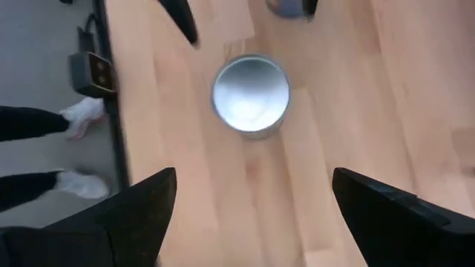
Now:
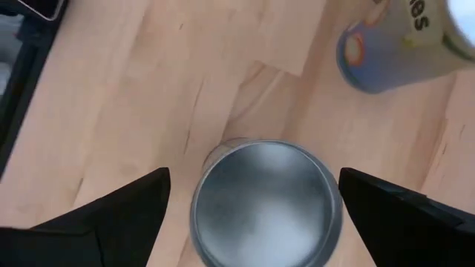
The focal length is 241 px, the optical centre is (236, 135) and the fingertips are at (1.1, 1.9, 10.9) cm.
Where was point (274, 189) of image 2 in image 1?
[253, 78]
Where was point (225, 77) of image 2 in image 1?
[213, 63]
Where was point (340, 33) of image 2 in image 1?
out of view
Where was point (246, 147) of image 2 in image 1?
[232, 66]
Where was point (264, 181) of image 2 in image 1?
[247, 78]
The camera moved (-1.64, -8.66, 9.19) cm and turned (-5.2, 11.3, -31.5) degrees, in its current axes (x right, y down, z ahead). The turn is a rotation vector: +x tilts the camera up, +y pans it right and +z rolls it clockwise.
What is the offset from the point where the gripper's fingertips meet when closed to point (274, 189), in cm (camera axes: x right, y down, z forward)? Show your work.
Match in image 1: (253, 78)
Lens distortion: small
Without the rotation = (253, 78) rotated by (5.2, -11.3, 31.5) degrees = (241, 61)
Disparity in y = 61 − 189 = -128 px
Pixels from centre = 61 − 135 = -74 px
Depth = (focal length × move down − pixels from centre × move ahead) ÷ disparity = (241 × (-8.66) − (-74) × 9.19) ÷ (-128) = (-2087.06 − (-680.06)) ÷ (-128) = -1407 ÷ (-128) = 11.0 cm
Right of the camera = (x − centre x) × depth ÷ focal length = (274 − 236) × 11.0 ÷ 241 = 1.7 cm
Down from the camera = (y − centre y) × depth ÷ focal length = (189 − 135) × 11.0 ÷ 241 = 2.5 cm
Offset = (right, down, depth) − fingertips = (1.7, 2.5, 11.0) − (1.1, 1.9, 10.9) = (0.6, 0.6, 0.1) cm
Would the fingertips close on that exact spot? yes
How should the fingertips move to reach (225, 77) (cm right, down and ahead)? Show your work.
Match in image 1: (213, 63)
Lens distortion: small
Without the rotation = (213, 63) rotated by (5.2, -11.3, 31.5) degrees = (215, 23)
Disparity in y = 23 − 77 = -54 px
Pixels from centre = 23 − 135 = -112 px
Depth = (focal length × move down − pixels from centre × move ahead) ÷ disparity = (241 × (-8.66) − (-112) × 9.19) ÷ (-54) = (-2087.06 − (-1029.28)) ÷ (-54) = -1057.78 ÷ (-54) = 19.6 cm
Right of the camera = (x − centre x) × depth ÷ focal length = (225 − 236) × 19.6 ÷ 241 = -0.9 cm
Down from the camera = (y − centre y) × depth ÷ focal length = (77 − 135) × 19.6 ÷ 241 = -4.7 cm
Offset = (right, down, depth) − fingertips = (-0.9, -4.7, 19.6) − (1.1, 1.9, 10.9) = (-2.0, -6.6, 8.7) cm
Would the fingertips close on that exact spot? no
